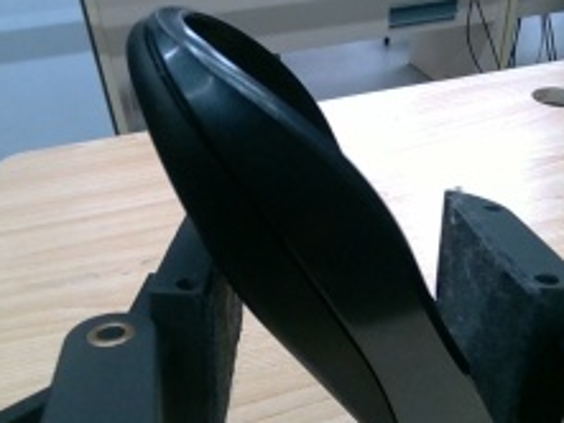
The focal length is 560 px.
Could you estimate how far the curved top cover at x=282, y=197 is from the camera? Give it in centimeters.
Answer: About 6.9 centimeters.
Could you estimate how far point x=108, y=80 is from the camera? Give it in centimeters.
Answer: About 146.4 centimeters.
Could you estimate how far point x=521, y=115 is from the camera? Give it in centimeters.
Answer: About 52.6 centimeters.
